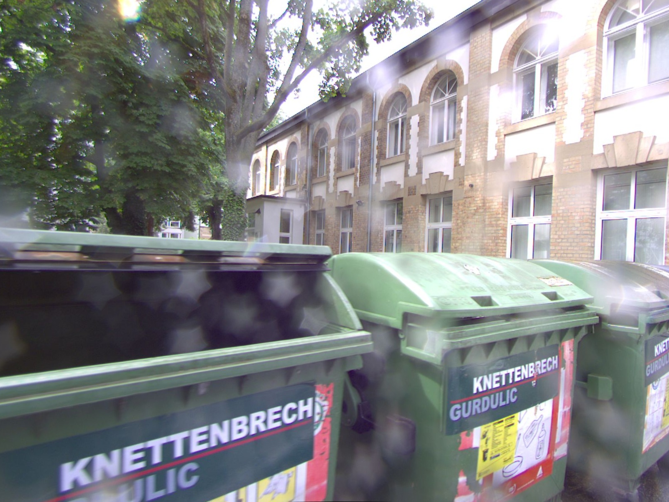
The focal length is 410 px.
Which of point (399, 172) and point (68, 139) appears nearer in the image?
point (399, 172)

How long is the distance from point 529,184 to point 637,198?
217 centimetres

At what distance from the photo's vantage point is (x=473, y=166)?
10.7 m

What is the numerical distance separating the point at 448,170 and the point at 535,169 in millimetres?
2714

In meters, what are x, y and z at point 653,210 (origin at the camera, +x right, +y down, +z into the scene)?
(6.19, -0.76, 7.88)

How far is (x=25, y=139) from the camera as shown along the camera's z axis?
12.8 meters

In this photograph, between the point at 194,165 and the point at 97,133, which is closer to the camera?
the point at 194,165

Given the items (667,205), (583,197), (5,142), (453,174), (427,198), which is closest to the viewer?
(667,205)

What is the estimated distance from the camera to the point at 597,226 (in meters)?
8.36

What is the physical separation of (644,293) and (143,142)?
13431 mm

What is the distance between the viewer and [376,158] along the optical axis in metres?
14.4

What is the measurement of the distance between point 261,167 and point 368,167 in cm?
1049

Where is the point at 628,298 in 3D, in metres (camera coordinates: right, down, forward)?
(1.54, 0.24, 2.13)

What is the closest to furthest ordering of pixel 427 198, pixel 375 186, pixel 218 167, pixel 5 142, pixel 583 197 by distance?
pixel 583 197 < pixel 427 198 < pixel 375 186 < pixel 5 142 < pixel 218 167

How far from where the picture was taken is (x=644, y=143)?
752 cm

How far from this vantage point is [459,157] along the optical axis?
36.9 feet

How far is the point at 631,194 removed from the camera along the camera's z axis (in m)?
7.97

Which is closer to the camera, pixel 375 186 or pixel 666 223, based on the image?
pixel 666 223

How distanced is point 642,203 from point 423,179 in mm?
5765

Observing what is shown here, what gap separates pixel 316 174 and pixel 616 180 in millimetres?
11800

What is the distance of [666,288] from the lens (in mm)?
2344

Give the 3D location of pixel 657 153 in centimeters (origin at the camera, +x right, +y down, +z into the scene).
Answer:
(588, -171, 741)

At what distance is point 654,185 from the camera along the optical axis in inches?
312
